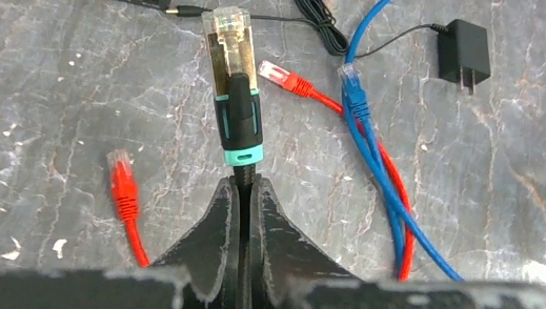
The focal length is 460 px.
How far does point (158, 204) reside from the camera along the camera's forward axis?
0.940 feet

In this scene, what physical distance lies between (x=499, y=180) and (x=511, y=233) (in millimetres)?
45

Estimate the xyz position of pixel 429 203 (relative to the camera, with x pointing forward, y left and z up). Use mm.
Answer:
(361, -121, -38)

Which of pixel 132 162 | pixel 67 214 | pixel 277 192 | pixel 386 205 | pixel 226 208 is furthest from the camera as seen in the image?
pixel 386 205

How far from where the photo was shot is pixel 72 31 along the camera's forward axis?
299mm

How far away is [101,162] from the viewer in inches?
11.09

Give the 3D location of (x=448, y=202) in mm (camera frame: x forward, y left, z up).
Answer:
(367, -138, -37)

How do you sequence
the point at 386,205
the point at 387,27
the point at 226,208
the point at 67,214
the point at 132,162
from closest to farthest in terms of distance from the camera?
the point at 226,208 < the point at 67,214 < the point at 132,162 < the point at 386,205 < the point at 387,27

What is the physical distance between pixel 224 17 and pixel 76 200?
0.200 metres

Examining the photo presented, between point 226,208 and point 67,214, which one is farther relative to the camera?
point 67,214

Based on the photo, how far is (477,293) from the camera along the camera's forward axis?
34 mm

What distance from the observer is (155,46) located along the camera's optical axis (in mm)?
317

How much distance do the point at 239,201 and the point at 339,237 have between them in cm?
21.2

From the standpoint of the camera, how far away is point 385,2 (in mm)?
382

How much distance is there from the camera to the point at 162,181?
292 millimetres

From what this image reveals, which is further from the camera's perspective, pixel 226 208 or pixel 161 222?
pixel 161 222

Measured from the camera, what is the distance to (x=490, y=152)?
0.399 meters

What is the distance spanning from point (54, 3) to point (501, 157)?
0.377m

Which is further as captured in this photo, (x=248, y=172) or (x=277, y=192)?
(x=277, y=192)

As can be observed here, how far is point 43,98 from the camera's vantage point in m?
0.280

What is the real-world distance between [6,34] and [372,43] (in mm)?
279

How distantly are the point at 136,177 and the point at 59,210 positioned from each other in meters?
0.049

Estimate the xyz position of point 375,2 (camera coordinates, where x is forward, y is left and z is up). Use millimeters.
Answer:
(405, -91, 136)
